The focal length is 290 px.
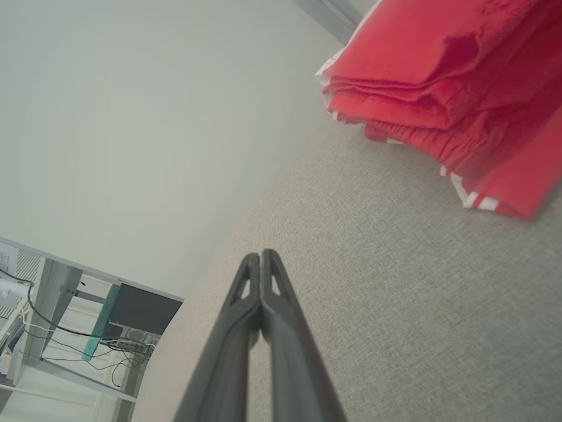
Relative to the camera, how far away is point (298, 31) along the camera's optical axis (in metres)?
0.67

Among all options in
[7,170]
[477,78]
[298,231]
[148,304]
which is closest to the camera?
[477,78]

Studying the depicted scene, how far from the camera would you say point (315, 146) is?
1.194 ft

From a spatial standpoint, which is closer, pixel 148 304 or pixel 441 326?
pixel 441 326

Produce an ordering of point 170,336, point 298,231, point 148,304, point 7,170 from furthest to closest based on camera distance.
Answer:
point 148,304
point 7,170
point 170,336
point 298,231

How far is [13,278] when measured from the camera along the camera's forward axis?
3.309ft

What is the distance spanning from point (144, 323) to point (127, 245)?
933 mm

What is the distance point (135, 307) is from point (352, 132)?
177.0 centimetres

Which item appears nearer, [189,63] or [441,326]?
[441,326]

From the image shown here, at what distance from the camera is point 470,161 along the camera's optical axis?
0.15 metres

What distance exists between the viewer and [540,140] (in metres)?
0.14

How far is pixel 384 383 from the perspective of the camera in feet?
0.54

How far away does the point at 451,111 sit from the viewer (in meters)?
0.14

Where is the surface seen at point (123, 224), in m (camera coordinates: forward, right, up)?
(0.845, -0.483, -0.042)

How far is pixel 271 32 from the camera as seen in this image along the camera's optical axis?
0.66 meters

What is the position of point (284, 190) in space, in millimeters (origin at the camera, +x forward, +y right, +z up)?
(384, 3, 27)

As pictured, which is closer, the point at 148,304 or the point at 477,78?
the point at 477,78

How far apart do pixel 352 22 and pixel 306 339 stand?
2.518 feet

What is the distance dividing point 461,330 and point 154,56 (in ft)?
2.42

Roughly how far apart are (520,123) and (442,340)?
11.6 centimetres

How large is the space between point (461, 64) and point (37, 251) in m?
1.09

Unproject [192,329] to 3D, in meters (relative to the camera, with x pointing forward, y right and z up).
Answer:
(0.448, -0.146, -0.194)

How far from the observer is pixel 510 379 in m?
0.12
